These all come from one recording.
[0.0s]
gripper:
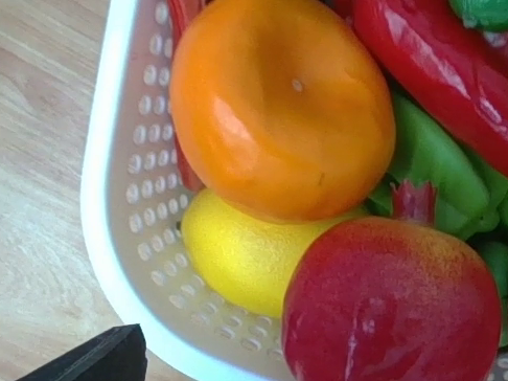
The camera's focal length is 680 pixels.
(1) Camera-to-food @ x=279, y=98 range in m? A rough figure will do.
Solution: ~0.22 metres
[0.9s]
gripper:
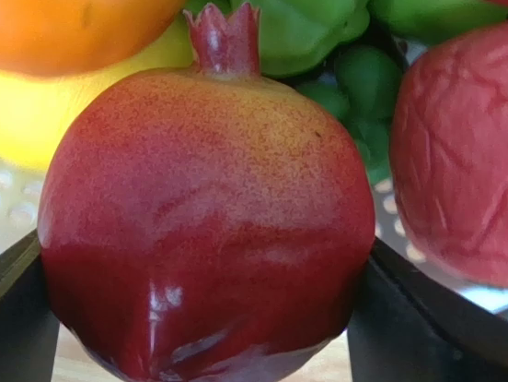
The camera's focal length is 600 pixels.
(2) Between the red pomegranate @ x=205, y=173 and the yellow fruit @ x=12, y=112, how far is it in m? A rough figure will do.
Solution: ~0.09 metres
